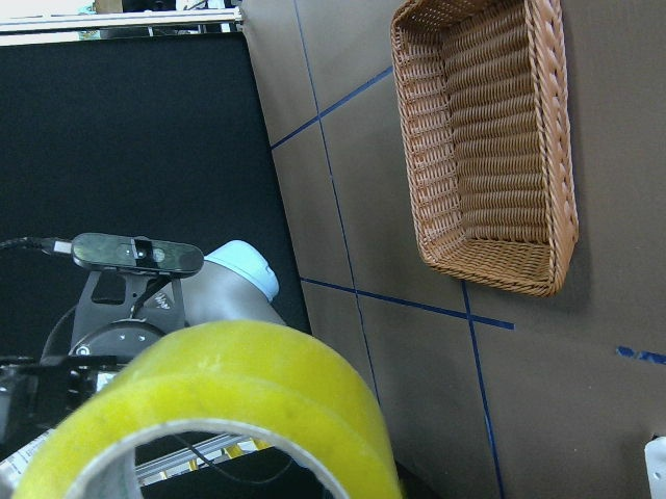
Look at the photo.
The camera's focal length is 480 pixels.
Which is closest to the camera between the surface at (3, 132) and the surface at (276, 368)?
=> The surface at (276, 368)
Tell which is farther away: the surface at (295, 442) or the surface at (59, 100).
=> The surface at (59, 100)
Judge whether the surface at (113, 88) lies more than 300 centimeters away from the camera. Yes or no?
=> No
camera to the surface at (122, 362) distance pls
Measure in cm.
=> Approximately 29.5 centimeters
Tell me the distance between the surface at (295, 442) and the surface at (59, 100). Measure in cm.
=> Approximately 142.2 centimeters
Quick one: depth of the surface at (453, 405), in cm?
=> Approximately 83.0 centimeters
